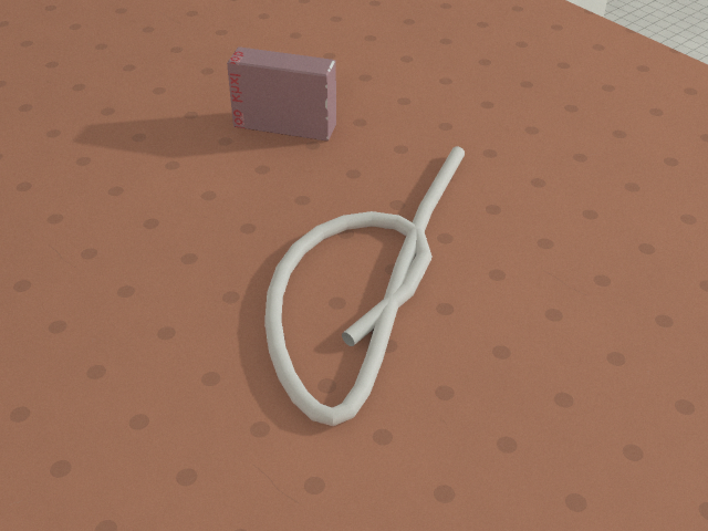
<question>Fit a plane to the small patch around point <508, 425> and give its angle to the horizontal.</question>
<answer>0°</answer>
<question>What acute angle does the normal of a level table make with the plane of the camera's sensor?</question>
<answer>43°</answer>
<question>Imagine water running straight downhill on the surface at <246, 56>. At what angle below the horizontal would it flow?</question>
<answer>0°</answer>
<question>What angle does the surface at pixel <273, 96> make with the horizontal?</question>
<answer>90°</answer>
